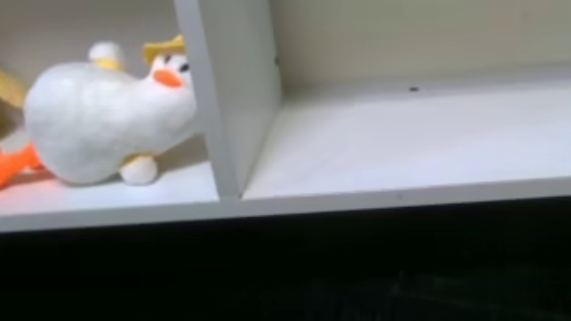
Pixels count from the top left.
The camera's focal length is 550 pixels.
**Any idea how far pixel x=39, y=103 is from pixel x=259, y=284?
a: 183 millimetres
b: 380 millimetres**
a: 183 millimetres

**How do pixel x=450, y=49 and pixel x=227, y=79 compare, which is closer to the camera?
a: pixel x=227, y=79
b: pixel x=450, y=49**
a: pixel x=227, y=79

**Give the depth of pixel x=259, y=284 relative to the camera.
a: 117 millimetres
b: 393 millimetres
c: 64 millimetres
d: 215 millimetres**
b: 393 millimetres

**depth of pixel x=365, y=197
a: 317 millimetres
b: 81 millimetres
c: 160 millimetres**
a: 317 millimetres

**How far is pixel x=153, y=172 from where the picture was taken?
a: 178 millimetres
b: 366 millimetres**
b: 366 millimetres

**distance from pixel x=153, y=172 to pixel x=227, y=79?
a: 83 millimetres
b: 388 millimetres
c: 38 millimetres
d: 179 millimetres**
a: 83 millimetres

**What's the camera depth reading for pixel x=375, y=202?
a: 166 millimetres
b: 86 millimetres
c: 317 millimetres
d: 45 millimetres**
c: 317 millimetres

